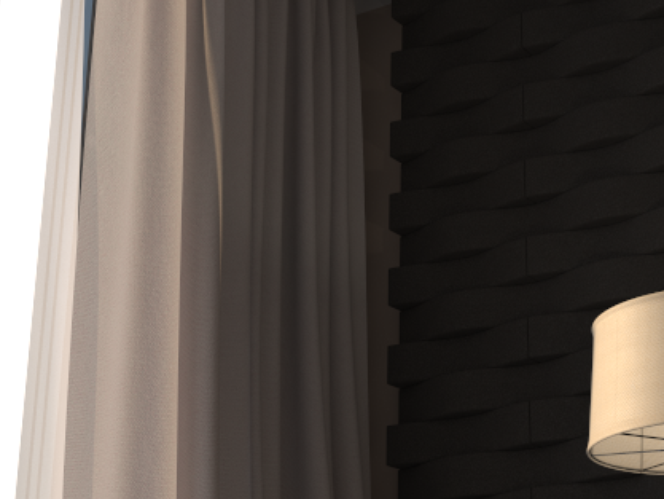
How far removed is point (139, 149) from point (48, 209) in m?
0.30

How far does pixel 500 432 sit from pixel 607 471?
1.02 feet

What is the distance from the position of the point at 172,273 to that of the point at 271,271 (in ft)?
1.36

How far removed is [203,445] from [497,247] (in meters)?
0.93

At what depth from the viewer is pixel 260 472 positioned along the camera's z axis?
2.99 m

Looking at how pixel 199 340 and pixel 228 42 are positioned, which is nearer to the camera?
pixel 199 340

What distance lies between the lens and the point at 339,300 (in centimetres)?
347

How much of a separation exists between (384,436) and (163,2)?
115cm

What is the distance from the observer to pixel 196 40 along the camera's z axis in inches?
123

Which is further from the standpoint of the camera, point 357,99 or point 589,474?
point 357,99

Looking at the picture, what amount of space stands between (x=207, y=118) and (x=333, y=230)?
58 cm

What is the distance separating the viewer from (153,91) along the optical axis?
9.87 ft

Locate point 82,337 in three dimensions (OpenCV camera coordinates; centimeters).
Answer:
(-44, 16, 270)

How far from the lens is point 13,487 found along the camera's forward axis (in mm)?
2525

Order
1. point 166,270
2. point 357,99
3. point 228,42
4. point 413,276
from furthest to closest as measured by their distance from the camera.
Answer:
point 357,99 → point 413,276 → point 228,42 → point 166,270

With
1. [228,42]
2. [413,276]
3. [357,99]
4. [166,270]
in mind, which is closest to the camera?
[166,270]

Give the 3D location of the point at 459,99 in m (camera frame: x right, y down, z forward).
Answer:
(0.32, -0.38, 3.55)

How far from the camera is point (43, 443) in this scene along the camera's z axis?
2.60m

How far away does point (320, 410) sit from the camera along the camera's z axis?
10.4 feet

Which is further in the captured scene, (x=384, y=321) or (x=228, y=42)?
(x=384, y=321)

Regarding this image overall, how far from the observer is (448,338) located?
134 inches

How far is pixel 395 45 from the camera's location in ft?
12.7

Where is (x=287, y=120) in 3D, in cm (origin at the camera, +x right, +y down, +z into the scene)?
(-10, -31, 353)
